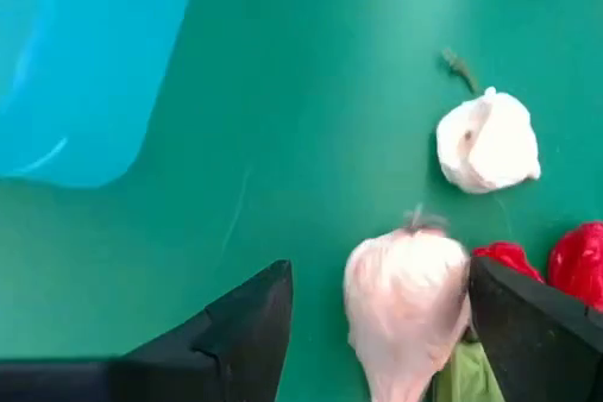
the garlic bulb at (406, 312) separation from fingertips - 2 centimeters
